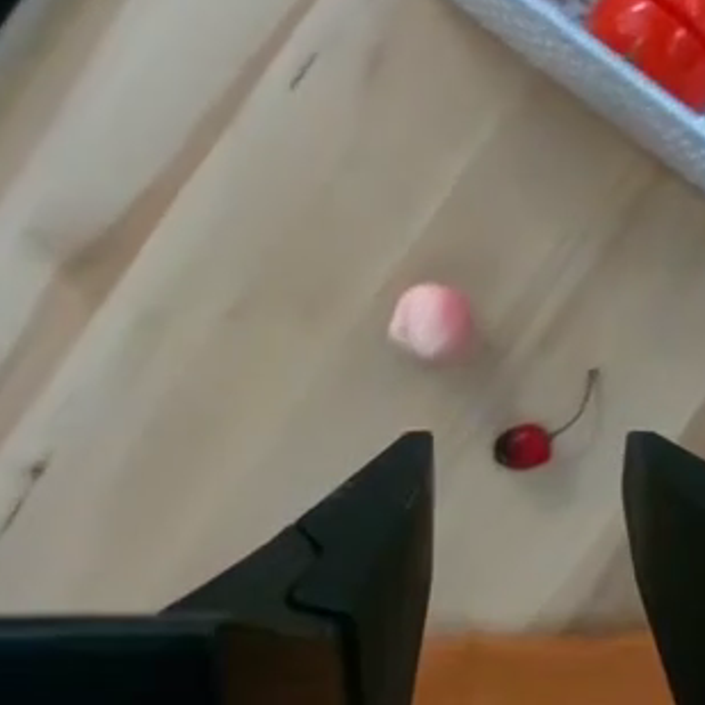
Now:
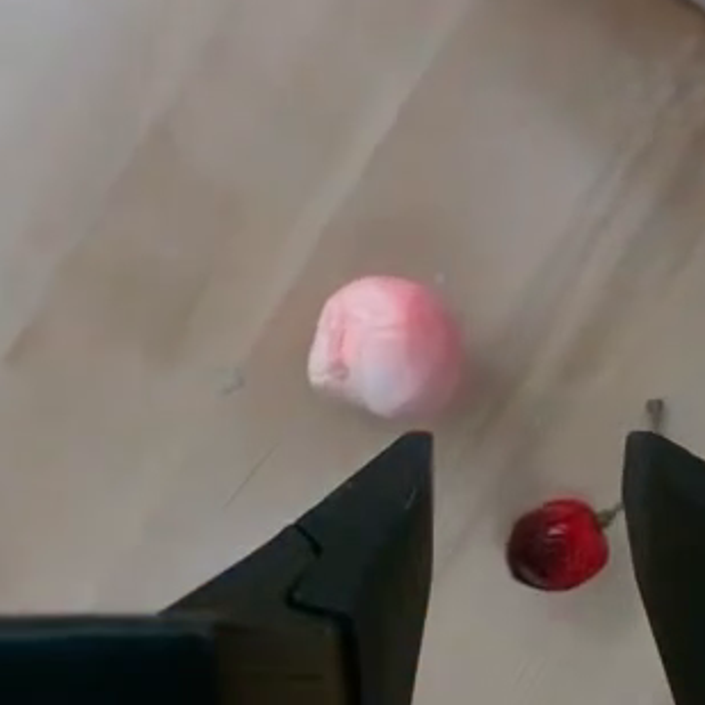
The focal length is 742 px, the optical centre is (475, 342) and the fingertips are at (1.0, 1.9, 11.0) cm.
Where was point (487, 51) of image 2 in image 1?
[503, 160]
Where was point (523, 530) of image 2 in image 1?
[503, 439]
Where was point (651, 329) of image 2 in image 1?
[593, 326]
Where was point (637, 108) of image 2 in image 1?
[591, 195]
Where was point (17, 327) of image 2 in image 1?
[232, 299]
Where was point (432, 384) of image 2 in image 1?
[455, 347]
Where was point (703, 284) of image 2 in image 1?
[627, 301]
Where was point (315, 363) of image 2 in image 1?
[392, 330]
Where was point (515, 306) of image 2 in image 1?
[509, 307]
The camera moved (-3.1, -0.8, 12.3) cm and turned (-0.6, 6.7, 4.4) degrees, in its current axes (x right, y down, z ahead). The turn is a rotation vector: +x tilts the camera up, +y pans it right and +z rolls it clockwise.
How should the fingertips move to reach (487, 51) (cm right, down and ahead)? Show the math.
Match in image 1: (503, 160)
Lens distortion: small
With the camera's turn undone = (503, 160) rotated by (0.6, -6.7, -4.4) degrees = (402, 153)
Shift in y = 153 - 51 = 102 px
Pixels from centre = 153 - 342 = -189 px
Depth = (focal length * move down - pixels from centre * move ahead) / shift = (742 * (-0.8) - (-189) * 12.3) / 102 = (-593.6 - (-2324.7)) / 102 = 1731.1 / 102 = 17.0 cm
Right of the camera = (x - centre x) * depth / focal length = (487 - 475) * 17.0 / 742 = 0.3 cm
Down from the camera = (y - centre y) * depth / focal length = (51 - 342) * 17.0 / 742 = -6.7 cm
Offset = (right, down, depth) - fingertips = (0.3, -6.7, 17.0) - (1.0, 1.9, 11.0) = (-0.7, -8.6, 6.0) cm
Between the fingers? no
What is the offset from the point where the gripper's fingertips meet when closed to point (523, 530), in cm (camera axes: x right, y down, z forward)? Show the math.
Match in image 1: (503, 439)
Lens distortion: small
With the camera's turn undone = (503, 439) rotated by (0.6, -6.7, -4.4) degrees = (423, 432)
Shift in x = 423 - 523 = -100 px
Pixels from centre = 423 - 475 = -52 px
Depth = (focal length * move right - pixels from centre * move ahead) / shift = (742 * (-3.1) - (-52) * 12.3) / (-100) = (-2300.2 - (-639.6)) / (-100) = -1660.6 / (-100) = 16.6 cm
Right of the camera = (x - centre x) * depth / focal length = (523 - 475) * 16.6 / 742 = 1.1 cm
Down from the camera = (y - centre y) * depth / focal length = (530 - 342) * 16.6 / 742 = 4.2 cm
Offset = (right, down, depth) - fingertips = (1.1, 4.2, 16.6) - (1.0, 1.9, 11.0) = (0.1, 2.3, 5.6) cm
Between the fingers? no
